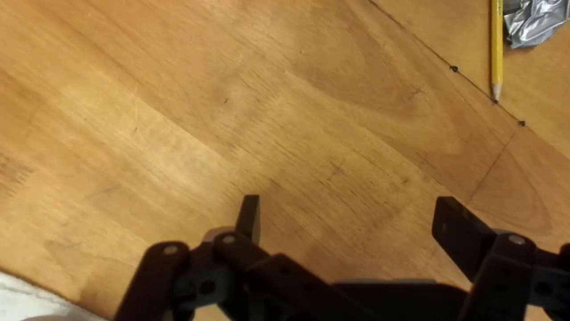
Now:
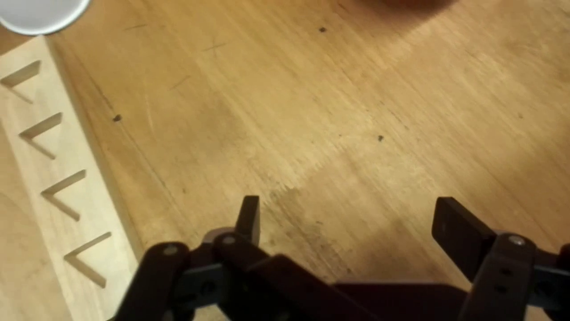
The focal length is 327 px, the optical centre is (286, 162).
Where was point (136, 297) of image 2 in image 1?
on the gripper
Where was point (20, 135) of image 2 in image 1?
out of view
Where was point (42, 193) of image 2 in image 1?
out of view
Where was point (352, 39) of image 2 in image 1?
out of view
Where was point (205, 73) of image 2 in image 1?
out of view
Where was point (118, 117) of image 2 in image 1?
out of view
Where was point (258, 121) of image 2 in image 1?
out of view
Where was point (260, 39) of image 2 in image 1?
out of view
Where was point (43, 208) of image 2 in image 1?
out of view
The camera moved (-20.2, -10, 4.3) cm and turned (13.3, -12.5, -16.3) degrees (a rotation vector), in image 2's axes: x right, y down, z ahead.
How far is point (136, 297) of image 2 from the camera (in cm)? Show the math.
Match in image 1: it moves with the camera, so can't triangulate
Estimated depth ≈ 8.7 cm
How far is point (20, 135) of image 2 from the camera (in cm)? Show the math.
Match in image 1: out of view, so can't triangulate
Estimated depth ≈ 23.6 cm
